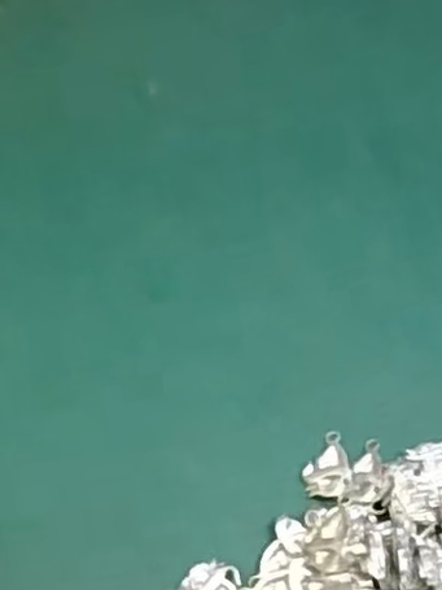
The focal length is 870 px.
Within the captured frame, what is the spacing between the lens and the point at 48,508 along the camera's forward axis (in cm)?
24.8

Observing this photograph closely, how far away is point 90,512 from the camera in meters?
0.248

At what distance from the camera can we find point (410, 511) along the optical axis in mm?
239

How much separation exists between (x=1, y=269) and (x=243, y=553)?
0.418ft

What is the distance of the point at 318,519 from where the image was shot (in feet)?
0.791

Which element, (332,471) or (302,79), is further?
(302,79)

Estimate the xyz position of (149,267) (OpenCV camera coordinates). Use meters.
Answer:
(-0.024, -0.009, 0.295)

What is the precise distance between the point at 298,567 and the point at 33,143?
0.611 ft

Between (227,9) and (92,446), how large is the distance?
200 mm

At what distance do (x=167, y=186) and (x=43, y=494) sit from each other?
0.397 feet

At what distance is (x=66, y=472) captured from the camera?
25.4 cm

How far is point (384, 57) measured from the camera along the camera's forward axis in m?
0.350

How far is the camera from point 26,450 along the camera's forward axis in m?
0.258

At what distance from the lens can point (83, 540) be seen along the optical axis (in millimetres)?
243

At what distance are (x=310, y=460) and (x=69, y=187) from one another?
0.134 metres

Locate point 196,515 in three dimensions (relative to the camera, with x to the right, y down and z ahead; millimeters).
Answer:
(-7, 64, 247)

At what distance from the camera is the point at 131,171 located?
1.051ft

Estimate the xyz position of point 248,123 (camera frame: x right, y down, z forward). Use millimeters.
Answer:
(10, -63, 331)

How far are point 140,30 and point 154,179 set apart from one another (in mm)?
81

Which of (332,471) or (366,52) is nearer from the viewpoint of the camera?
(332,471)

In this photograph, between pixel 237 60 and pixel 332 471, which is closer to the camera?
pixel 332 471
